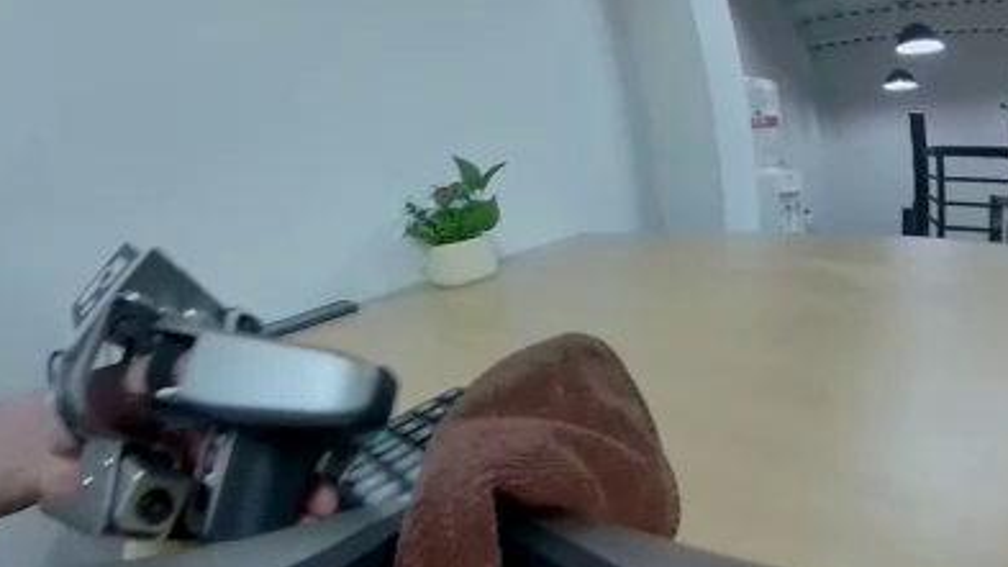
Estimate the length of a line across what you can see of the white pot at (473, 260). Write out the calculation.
Physical size: about 12.1 cm
Opposite edges: (430, 270), (495, 255)
Size in pixels = sqrt((495 - 430)^2 + (270 - 255)^2) = 67 px
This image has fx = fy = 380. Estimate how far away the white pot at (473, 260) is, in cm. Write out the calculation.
Depth = focal length * physical size / size in pixels = 380 * 12.1 / 67 = 68.6 cm
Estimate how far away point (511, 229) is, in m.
0.935
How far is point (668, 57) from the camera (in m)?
1.106
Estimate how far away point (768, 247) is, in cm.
55.5
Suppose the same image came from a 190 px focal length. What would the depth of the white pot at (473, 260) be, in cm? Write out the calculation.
Depth = focal length * physical size / size in pixels = 190 * 12.1 / 67 = 34.3 cm
